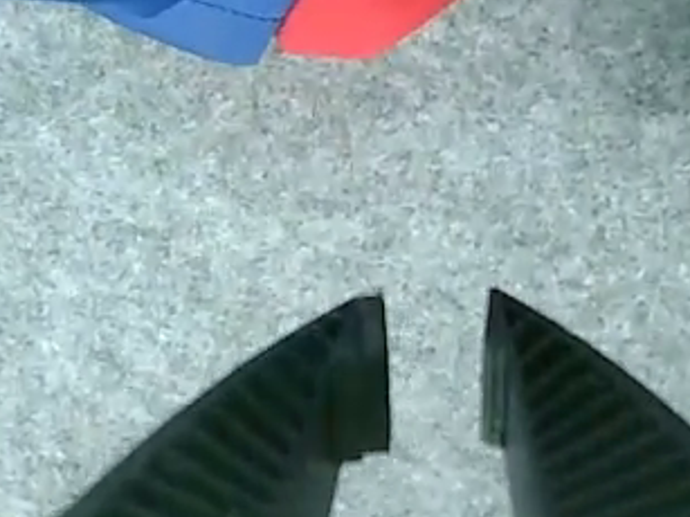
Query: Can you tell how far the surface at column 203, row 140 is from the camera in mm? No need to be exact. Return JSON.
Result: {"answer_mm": 213}
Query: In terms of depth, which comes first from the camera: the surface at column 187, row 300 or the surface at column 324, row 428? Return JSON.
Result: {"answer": "surface at column 324, row 428"}
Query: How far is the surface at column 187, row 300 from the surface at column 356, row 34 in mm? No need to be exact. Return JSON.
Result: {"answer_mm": 74}
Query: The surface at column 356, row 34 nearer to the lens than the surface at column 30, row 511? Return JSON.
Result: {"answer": true}
